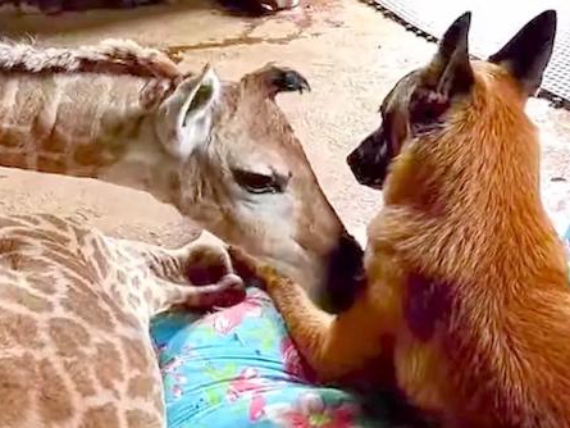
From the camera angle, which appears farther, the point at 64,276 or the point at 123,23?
the point at 123,23

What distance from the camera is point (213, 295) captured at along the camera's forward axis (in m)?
2.38

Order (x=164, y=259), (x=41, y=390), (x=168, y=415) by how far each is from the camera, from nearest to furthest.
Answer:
1. (x=41, y=390)
2. (x=168, y=415)
3. (x=164, y=259)

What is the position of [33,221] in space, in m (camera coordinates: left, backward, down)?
(0.41, -2.09, 0.01)

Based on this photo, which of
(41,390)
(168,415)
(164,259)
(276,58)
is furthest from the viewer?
(276,58)

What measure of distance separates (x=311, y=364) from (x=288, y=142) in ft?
1.25

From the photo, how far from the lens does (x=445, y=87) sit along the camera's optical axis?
194 cm

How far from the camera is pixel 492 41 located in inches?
147

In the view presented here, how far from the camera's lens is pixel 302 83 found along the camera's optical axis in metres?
2.22

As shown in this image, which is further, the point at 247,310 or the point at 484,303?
the point at 247,310

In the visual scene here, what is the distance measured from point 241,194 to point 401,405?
0.47 m

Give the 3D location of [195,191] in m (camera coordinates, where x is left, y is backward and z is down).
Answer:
(0.16, -2.26, -0.04)

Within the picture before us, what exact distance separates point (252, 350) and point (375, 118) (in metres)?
1.20

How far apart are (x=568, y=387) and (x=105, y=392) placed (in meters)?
0.62

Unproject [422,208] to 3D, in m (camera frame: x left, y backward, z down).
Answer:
(-0.21, -1.97, -0.01)

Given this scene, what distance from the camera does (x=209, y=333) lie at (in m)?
2.29

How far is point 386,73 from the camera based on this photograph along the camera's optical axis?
11.7 ft

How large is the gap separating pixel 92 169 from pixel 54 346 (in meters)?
0.59

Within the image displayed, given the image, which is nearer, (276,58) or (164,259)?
(164,259)

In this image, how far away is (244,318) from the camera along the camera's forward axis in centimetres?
232

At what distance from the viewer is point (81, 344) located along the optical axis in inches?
70.5

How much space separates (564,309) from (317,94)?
173cm

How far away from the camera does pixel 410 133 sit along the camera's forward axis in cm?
201
